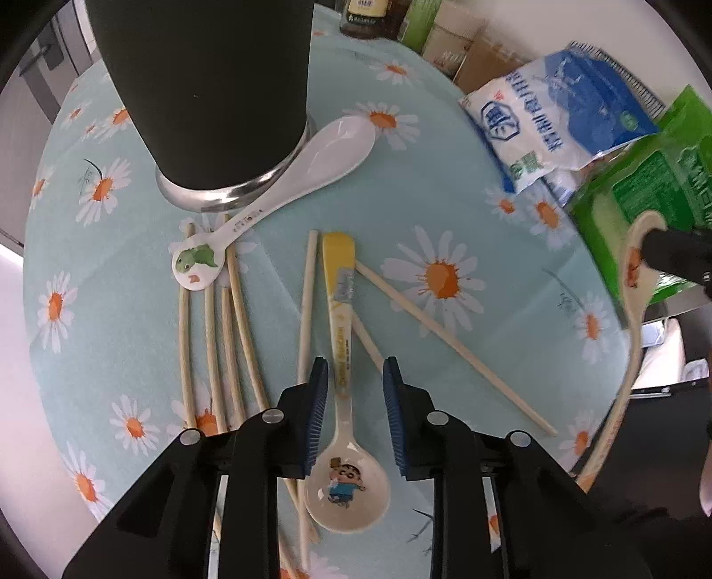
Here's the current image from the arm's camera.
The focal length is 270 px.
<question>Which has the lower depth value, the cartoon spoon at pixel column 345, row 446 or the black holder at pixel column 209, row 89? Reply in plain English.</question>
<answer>Of the cartoon spoon at pixel column 345, row 446 and the black holder at pixel column 209, row 89, the one in front from the camera's view is the black holder.</answer>
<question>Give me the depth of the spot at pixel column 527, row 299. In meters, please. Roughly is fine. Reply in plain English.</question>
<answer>From the viewpoint of this photo, the spot at pixel column 527, row 299 is 0.16 meters away.</answer>
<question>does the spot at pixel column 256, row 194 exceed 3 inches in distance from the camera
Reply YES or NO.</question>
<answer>YES</answer>
